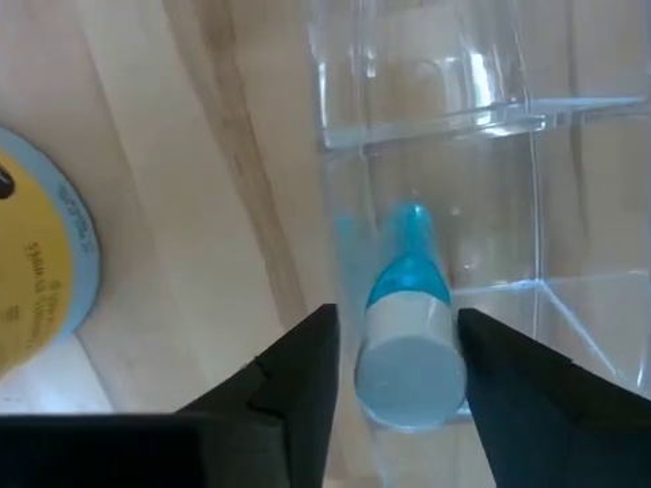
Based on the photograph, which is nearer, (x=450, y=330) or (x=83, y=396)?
(x=450, y=330)

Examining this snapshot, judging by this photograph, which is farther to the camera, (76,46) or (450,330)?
(76,46)

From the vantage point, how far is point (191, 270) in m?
0.192

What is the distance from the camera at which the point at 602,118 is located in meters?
0.148

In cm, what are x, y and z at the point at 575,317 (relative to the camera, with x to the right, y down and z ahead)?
(10.1, 3.0, 17.0)

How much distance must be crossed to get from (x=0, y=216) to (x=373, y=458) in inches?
7.01

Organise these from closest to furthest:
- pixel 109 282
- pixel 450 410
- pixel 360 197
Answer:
pixel 450 410 → pixel 360 197 → pixel 109 282

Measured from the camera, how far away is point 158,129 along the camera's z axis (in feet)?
0.580

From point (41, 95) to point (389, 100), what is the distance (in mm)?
137

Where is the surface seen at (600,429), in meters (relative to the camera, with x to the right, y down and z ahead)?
(0.034, 0.023, 0.051)

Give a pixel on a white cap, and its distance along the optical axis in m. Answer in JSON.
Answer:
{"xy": [406, 366], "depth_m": 0.079}

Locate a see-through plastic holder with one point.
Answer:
(533, 176)

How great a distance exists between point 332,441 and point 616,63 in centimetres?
19.3

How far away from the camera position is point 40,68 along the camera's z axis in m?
0.178

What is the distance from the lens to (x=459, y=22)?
148 mm

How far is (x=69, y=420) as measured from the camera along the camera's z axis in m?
0.037

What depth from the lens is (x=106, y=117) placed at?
0.179 metres

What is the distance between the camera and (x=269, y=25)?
0.159 meters

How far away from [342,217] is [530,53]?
89 mm
